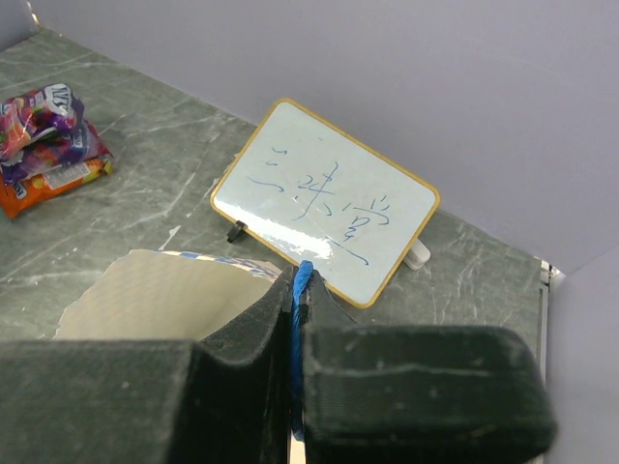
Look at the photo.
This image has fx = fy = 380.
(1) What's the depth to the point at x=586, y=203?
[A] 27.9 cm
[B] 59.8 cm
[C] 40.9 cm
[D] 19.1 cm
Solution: B
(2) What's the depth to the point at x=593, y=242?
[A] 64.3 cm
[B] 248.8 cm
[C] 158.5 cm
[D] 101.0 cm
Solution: A
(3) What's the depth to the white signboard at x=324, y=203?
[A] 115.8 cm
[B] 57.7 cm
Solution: B
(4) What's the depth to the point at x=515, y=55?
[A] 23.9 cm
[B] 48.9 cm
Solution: B
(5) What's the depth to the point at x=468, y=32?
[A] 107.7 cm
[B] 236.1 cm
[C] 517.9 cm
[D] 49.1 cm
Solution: D
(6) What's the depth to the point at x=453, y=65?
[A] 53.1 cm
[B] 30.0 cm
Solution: A
